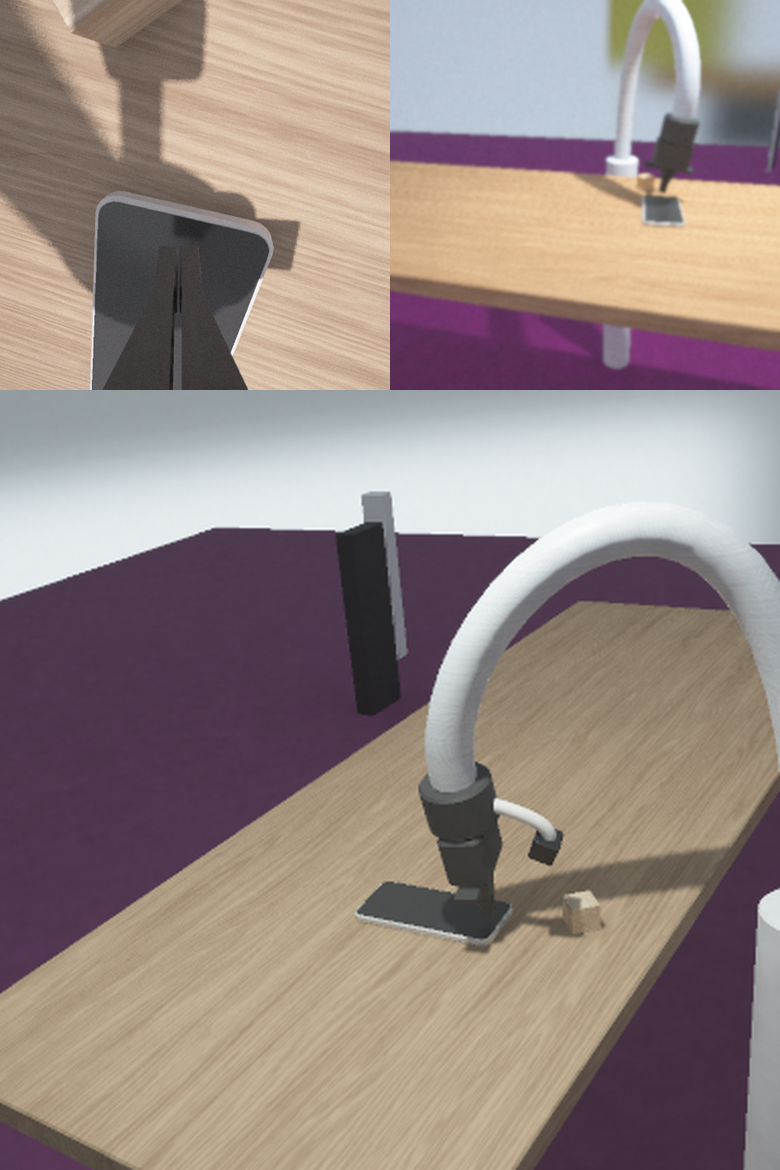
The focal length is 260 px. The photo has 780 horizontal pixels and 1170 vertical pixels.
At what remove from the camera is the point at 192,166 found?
0.10 m

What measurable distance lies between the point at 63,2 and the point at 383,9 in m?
0.09

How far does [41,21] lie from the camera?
0.286 ft

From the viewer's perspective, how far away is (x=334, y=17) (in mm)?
78

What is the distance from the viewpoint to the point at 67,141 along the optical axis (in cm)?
10.3

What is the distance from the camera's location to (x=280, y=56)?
0.275 feet

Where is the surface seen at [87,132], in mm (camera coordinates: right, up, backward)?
(-43, 25, -101)

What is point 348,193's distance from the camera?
9.9 centimetres

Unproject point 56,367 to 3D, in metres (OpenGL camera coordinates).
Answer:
(-0.093, -0.115, -0.167)

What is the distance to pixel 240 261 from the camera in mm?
107

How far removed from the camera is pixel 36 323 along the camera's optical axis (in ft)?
0.50

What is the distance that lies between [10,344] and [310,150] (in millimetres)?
212

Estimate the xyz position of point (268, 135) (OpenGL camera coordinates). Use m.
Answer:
(0.026, 0.021, -0.094)

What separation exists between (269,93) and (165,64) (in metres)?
0.04

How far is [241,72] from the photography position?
8.7 cm
